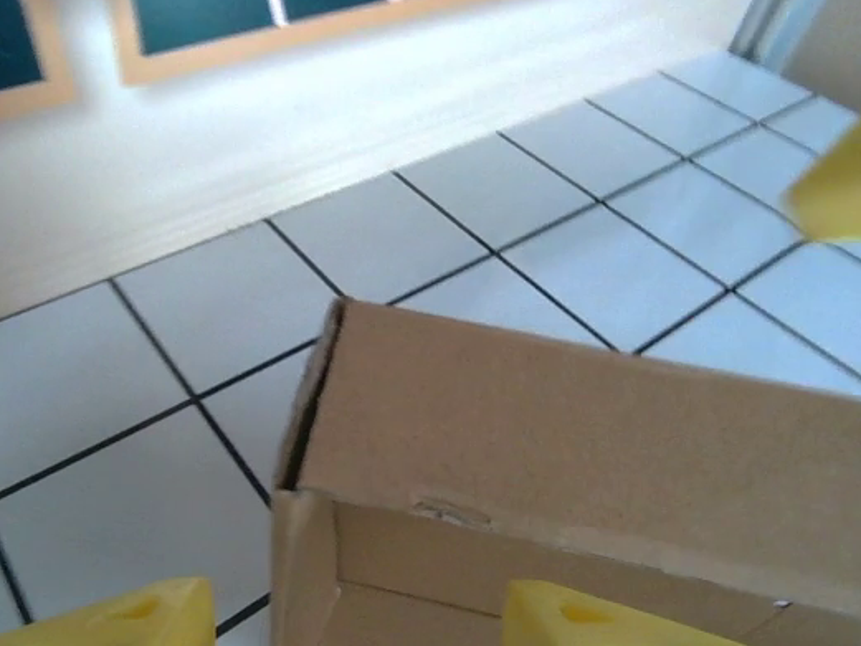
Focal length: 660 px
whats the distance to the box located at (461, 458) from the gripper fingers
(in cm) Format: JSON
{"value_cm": 3.8}
